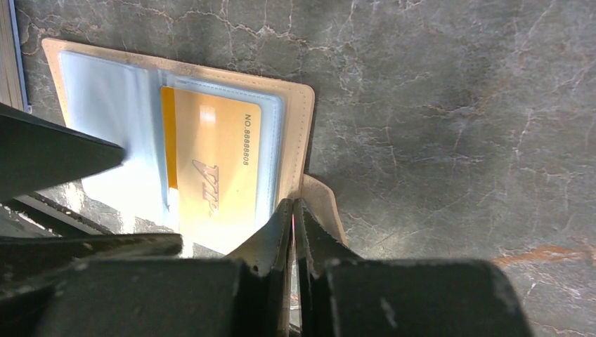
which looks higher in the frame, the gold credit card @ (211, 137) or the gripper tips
the gold credit card @ (211, 137)
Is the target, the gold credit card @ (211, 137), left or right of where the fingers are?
left
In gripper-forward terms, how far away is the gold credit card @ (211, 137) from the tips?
2.7 centimetres
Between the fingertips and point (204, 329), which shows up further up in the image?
the fingertips
